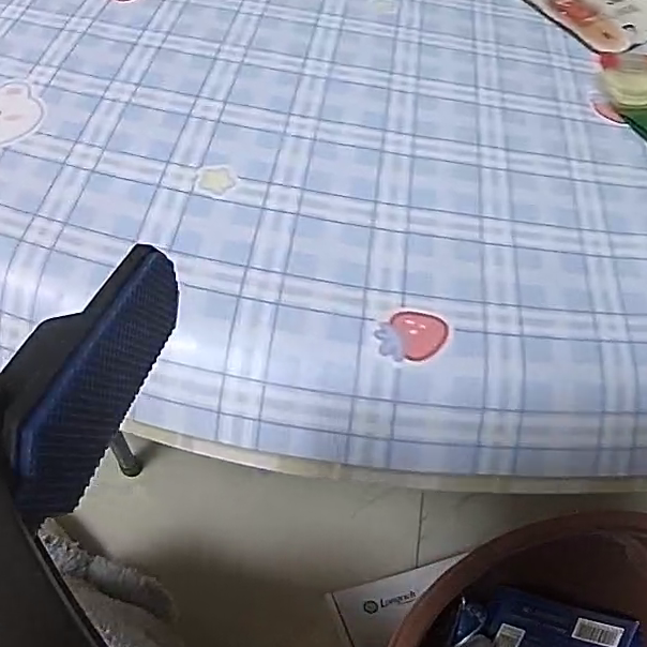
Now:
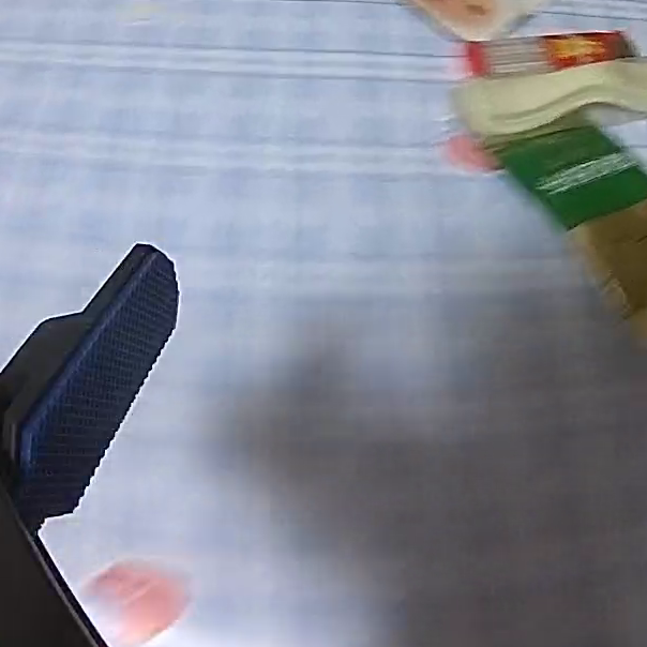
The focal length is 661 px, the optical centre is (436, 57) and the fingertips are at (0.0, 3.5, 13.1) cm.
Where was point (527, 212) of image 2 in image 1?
out of view
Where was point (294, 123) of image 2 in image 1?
[498, 81]
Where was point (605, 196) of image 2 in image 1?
out of view
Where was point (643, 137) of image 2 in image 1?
out of view
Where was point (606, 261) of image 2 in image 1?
out of view
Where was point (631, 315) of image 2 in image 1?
out of view
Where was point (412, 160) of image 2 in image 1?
[574, 111]
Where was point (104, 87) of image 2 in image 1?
[361, 43]
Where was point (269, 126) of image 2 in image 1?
[483, 80]
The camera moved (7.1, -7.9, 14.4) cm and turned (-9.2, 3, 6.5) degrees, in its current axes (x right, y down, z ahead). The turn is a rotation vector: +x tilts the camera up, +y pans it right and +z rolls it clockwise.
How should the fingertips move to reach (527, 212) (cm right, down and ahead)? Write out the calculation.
In image 1: out of view, so can't triangulate
Depth ~ 24.5 cm
Right of the camera ~ 3.4 cm
Down from the camera ~ 5.9 cm
Offset = (right, down, depth) - fingertips = (3.4, 5.9, 24.5) - (0.0, 3.5, 13.1) = (3.4, 2.4, 11.4) cm
Would closing now pinch that exact spot? no
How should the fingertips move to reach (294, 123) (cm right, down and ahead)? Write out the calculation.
In image 1: (498, 81)
Lens distortion: small
Corrected for the turn = (498, 81) rotated by (9.2, -3, -6.5) degrees = (460, -31)
Parallax in x = 460 - 294 = 166 px
Pixels from centre = 460 - 436 = 24 px
Depth = (focal length * move right - pixels from centre * move ahead) / parallax = (661 * 7.1 - 24 * 14.4) / 166 = (4693.1 - 345.6) / 166 = 4347.5 / 166 = 26.2 cm
Right of the camera = (x - centre x) * depth / focal length = (294 - 436) * 26.2 / 661 = -5.6 cm
Down from the camera = (y - centre y) * depth / focal length = (123 - 57) * 26.2 / 661 = 2.6 cm
Offset = (right, down, depth) - fingertips = (-5.6, 2.6, 26.2) - (0.0, 3.5, 13.1) = (-5.6, -0.9, 13.1) cm
Would closing now pinch that exact spot? no
